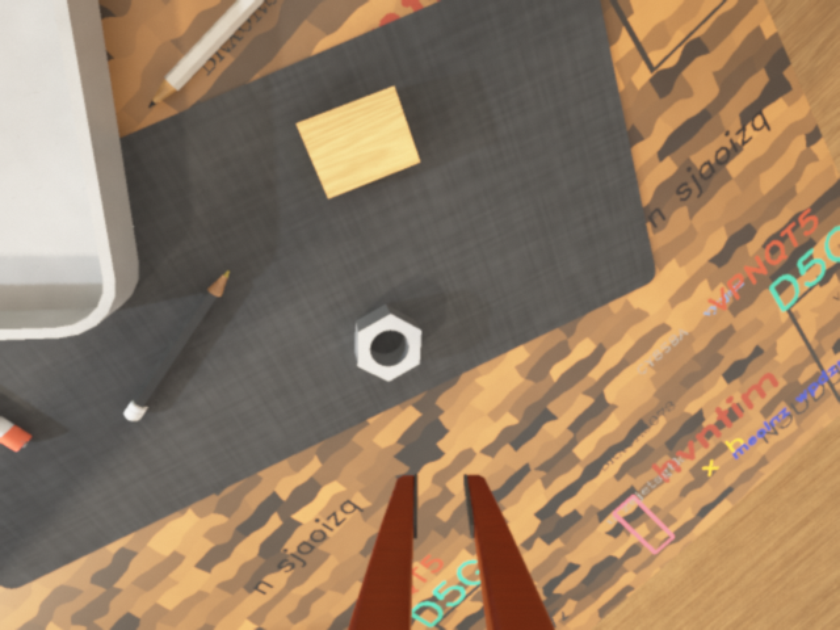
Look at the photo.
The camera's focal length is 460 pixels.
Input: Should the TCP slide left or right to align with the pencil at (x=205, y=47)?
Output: Left.
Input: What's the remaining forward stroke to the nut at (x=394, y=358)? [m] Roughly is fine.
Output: About 0.17 metres.
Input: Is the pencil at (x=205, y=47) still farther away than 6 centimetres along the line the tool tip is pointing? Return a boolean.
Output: True
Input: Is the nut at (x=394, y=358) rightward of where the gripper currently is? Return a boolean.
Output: False
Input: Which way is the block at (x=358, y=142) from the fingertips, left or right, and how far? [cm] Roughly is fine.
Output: Left by 4 centimetres.
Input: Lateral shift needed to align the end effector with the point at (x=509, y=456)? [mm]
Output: Right by 63 millimetres.
